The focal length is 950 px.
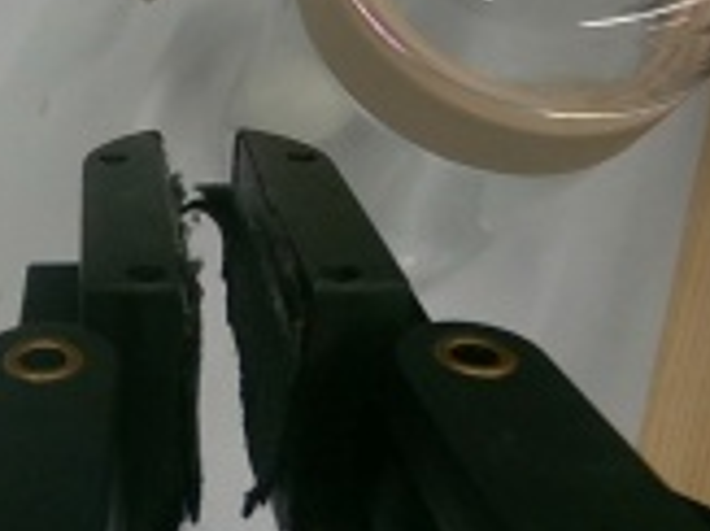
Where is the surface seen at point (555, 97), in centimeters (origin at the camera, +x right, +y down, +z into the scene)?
(3.3, -2.9, 17.5)

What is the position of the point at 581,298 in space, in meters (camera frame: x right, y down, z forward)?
(0.058, 0.008, 0.277)

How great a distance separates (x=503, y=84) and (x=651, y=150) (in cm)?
14.3

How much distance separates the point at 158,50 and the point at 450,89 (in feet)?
0.388

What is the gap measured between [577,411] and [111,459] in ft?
0.113

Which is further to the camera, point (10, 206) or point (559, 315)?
point (559, 315)

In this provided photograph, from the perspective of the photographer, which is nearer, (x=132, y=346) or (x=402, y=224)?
(x=132, y=346)

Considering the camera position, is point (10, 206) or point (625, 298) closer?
point (10, 206)

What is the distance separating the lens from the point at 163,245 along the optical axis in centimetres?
8.9

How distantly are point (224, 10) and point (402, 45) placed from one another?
118mm

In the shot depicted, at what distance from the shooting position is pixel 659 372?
28.2 cm

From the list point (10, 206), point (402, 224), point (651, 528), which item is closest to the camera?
point (651, 528)

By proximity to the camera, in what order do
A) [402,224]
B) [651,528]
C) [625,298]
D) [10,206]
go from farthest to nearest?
[625,298] > [402,224] > [10,206] > [651,528]

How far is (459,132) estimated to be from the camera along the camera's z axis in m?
0.174

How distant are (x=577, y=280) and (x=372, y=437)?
0.653 feet

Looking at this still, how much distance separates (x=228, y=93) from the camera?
260 mm

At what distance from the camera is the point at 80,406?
6.9 cm

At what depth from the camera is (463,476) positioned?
0.068 metres

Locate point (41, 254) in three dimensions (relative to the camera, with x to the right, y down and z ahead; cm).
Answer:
(-7.8, -0.3, 22.7)

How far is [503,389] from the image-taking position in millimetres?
77

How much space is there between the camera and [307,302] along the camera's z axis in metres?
0.085

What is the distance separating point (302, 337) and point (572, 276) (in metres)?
0.203

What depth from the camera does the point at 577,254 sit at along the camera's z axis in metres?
0.281
